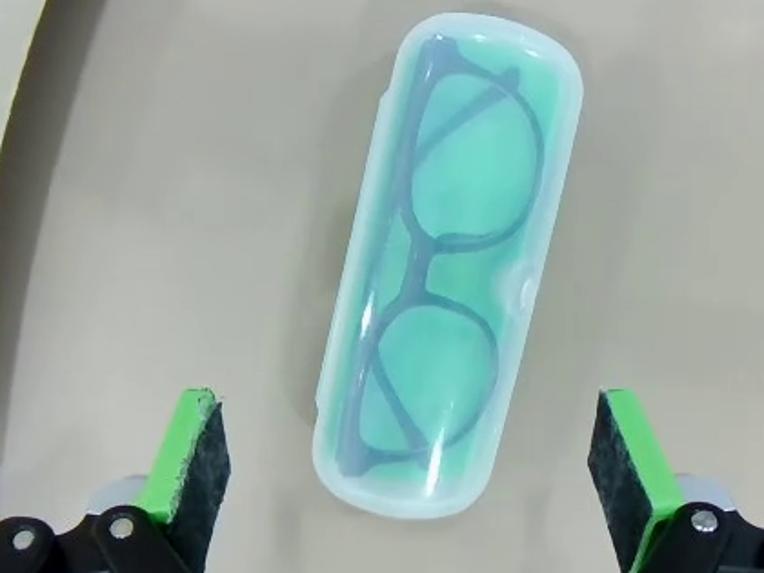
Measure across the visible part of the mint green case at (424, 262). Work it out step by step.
True size: about 6.5 cm
Edge pixels: (348, 245), (538, 289)
Apparent size = sqrt((538 - 348)^2 + (289 - 245)^2) = 195 px
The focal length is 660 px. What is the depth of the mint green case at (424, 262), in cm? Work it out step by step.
Depth = focal length * true size / apparent size = 660 * 6.5 / 195 = 22.0 cm
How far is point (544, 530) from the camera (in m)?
0.245
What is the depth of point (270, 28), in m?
0.209
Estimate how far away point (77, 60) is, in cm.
20.0
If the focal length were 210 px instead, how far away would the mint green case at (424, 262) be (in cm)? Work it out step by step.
Depth = focal length * true size / apparent size = 210 * 6.5 / 195 = 7.0 cm
